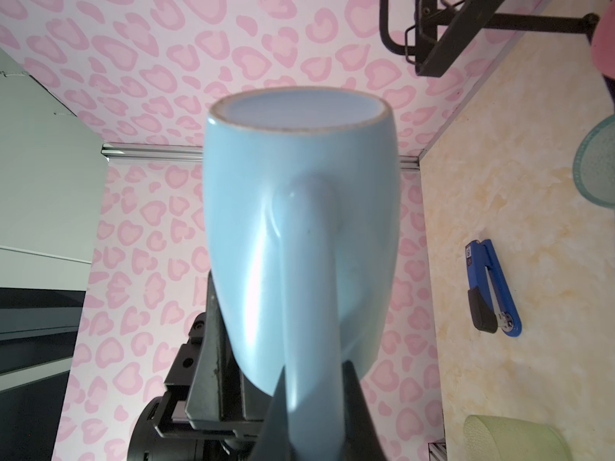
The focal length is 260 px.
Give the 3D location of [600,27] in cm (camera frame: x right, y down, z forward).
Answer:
(20.7, -13.4, 17.6)

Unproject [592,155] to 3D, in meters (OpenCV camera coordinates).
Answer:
(0.195, -0.048, 0.170)

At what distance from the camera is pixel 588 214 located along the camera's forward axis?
0.293m

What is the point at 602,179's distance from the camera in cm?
16.4

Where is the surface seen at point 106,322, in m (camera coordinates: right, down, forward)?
(-0.539, 0.232, 0.709)

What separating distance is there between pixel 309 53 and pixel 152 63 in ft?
1.059

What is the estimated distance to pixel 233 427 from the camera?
0.140m

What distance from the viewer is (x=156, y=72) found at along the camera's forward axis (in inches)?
22.01

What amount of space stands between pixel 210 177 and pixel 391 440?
81.9 centimetres

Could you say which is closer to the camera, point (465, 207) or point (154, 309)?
point (465, 207)

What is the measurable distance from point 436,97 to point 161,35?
567 millimetres

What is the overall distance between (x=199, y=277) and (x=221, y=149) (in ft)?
2.419

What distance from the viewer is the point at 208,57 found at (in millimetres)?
518

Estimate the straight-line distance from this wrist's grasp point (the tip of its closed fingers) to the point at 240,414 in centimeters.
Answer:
7.4

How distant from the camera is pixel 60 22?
47.1 cm

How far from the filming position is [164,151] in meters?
0.790

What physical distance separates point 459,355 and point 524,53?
1.724 ft

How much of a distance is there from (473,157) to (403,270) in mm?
356

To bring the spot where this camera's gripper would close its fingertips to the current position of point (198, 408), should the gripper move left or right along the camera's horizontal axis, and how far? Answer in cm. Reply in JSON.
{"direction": "left", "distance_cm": 5.9}

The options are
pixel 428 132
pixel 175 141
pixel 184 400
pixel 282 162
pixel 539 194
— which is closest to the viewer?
pixel 282 162

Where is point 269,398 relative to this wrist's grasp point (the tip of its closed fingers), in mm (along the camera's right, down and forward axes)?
(-21, 29, 38)

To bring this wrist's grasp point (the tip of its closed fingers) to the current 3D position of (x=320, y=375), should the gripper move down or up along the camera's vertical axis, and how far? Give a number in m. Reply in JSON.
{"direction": "up", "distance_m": 0.020}

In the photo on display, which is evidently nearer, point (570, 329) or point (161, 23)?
point (570, 329)

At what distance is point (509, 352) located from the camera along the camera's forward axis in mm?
402

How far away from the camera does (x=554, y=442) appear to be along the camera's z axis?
309 millimetres

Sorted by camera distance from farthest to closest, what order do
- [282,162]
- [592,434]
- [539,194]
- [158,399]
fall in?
[539,194], [592,434], [158,399], [282,162]

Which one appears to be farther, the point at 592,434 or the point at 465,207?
the point at 465,207
